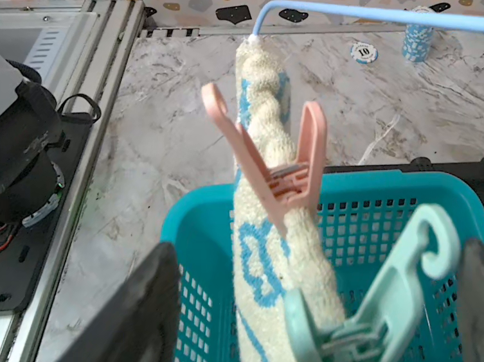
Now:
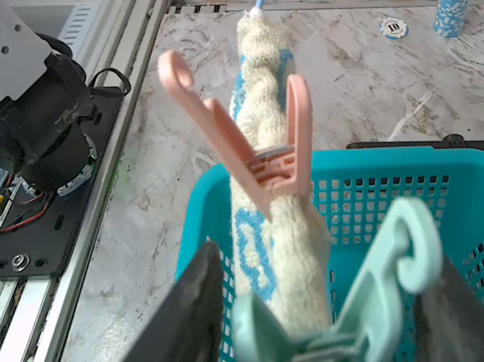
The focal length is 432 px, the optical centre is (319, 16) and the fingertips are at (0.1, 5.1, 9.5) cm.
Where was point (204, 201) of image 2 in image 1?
[178, 227]
